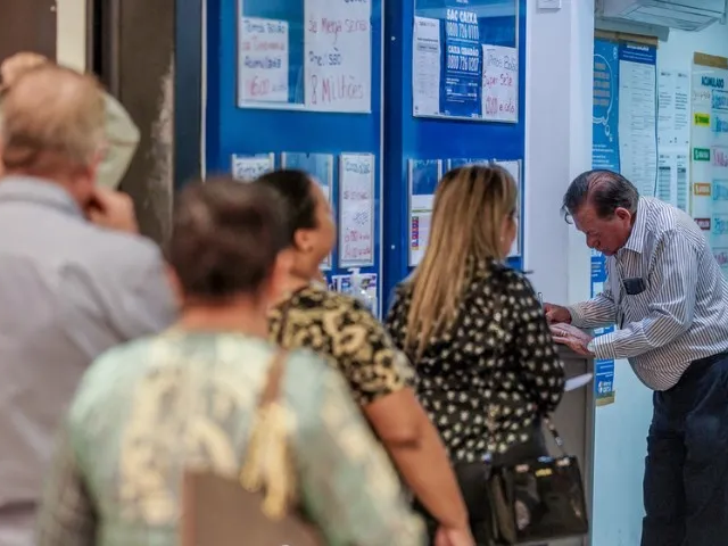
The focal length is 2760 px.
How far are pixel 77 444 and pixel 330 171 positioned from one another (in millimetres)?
5350

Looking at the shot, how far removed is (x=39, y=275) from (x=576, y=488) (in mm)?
2940

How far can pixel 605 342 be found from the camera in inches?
425

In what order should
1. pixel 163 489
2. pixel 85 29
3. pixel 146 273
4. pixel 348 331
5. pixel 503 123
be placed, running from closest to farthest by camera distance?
pixel 163 489 < pixel 146 273 < pixel 348 331 < pixel 85 29 < pixel 503 123

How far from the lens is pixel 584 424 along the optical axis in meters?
10.2

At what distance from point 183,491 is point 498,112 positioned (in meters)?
7.15

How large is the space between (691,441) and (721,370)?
1.06 ft

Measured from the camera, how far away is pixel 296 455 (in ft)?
12.9

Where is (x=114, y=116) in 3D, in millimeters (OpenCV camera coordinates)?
(-546, -342, 6026)

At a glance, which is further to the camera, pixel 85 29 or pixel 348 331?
pixel 85 29

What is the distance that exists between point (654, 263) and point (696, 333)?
0.37 m

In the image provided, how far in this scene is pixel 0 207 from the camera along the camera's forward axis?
16.3ft

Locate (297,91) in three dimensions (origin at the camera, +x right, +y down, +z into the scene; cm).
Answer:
(-22, -59, 901)

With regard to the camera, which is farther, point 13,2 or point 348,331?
point 13,2

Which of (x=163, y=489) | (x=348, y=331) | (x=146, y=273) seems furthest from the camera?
(x=348, y=331)

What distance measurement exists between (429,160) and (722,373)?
6.25 ft

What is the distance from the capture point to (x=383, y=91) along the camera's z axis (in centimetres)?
985

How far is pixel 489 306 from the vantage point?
7121 mm

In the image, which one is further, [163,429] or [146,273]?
[146,273]

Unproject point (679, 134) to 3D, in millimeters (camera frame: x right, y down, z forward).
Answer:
(1586, -695, 13876)

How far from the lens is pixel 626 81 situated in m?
13.0

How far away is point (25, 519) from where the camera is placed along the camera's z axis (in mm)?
4994

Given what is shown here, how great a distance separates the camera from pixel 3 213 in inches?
195
